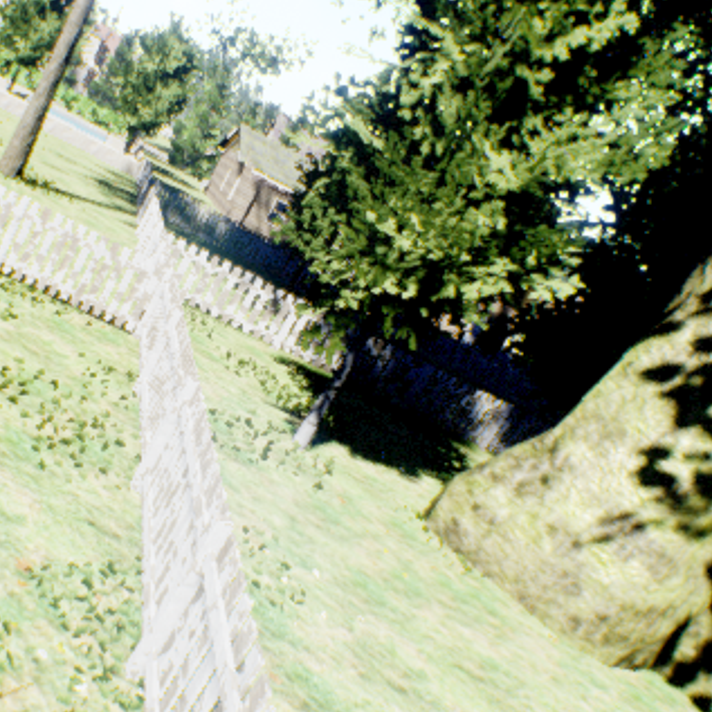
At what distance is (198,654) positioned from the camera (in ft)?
13.2

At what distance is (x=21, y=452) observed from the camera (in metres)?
6.27

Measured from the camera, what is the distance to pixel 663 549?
9.94m

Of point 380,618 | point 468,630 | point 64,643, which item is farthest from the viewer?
point 468,630

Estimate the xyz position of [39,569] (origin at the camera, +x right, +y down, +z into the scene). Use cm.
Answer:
(-236, 159, 501)

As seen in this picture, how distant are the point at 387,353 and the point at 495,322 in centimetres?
3326

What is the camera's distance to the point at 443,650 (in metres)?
7.73

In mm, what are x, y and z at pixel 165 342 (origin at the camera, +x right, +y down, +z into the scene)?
(-2512, -173, 9020)

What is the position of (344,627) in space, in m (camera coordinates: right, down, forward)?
(-0.17, 2.56, 6.94)

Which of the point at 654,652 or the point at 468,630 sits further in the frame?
the point at 654,652

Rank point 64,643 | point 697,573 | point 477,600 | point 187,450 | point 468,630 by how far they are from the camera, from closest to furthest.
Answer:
point 64,643
point 187,450
point 468,630
point 477,600
point 697,573

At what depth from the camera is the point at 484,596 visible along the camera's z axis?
9.77 meters

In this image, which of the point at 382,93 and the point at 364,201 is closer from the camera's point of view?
the point at 382,93

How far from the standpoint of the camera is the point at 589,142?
31.9ft

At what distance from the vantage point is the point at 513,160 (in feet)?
30.7

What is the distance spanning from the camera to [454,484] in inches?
436

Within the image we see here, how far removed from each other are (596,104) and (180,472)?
736cm

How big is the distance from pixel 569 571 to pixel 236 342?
785cm

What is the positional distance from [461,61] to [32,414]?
22.9 ft

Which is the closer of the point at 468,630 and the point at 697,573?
the point at 468,630

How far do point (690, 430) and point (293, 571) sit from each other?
558 centimetres

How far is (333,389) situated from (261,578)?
172 inches

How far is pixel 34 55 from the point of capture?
34287 millimetres
